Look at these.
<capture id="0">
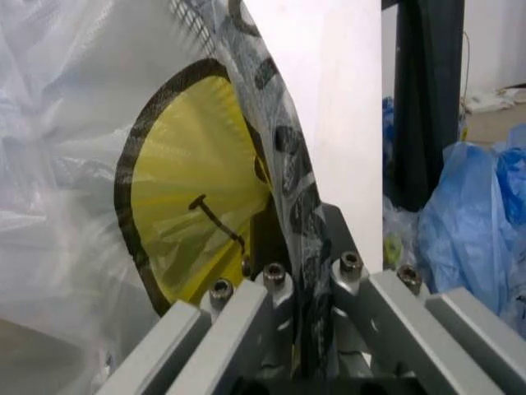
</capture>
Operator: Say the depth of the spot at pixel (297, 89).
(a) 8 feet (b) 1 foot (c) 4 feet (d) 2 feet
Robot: (b) 1 foot
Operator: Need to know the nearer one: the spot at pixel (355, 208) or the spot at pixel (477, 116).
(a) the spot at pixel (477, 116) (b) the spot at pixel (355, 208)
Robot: (b) the spot at pixel (355, 208)
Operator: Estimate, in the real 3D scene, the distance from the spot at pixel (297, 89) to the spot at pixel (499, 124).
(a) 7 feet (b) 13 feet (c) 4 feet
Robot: (a) 7 feet
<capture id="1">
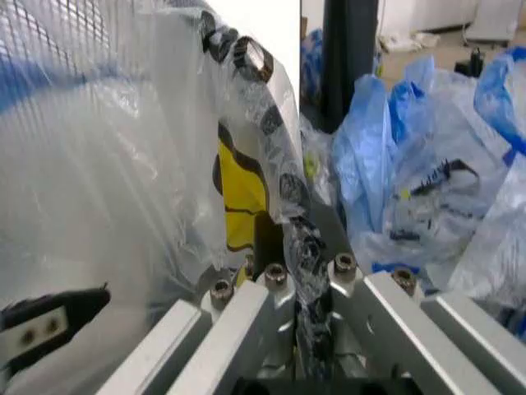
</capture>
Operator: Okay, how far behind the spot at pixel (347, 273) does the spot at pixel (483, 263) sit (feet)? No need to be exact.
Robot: 1 foot.
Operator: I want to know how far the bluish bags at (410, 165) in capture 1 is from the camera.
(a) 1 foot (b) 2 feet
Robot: (b) 2 feet
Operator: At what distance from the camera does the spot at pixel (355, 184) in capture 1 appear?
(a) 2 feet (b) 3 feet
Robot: (a) 2 feet
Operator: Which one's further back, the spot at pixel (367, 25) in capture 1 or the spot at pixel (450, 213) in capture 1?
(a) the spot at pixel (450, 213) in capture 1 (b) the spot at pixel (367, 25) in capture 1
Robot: (b) the spot at pixel (367, 25) in capture 1
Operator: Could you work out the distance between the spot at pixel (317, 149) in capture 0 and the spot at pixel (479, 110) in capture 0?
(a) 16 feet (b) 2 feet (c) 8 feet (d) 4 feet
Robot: (c) 8 feet
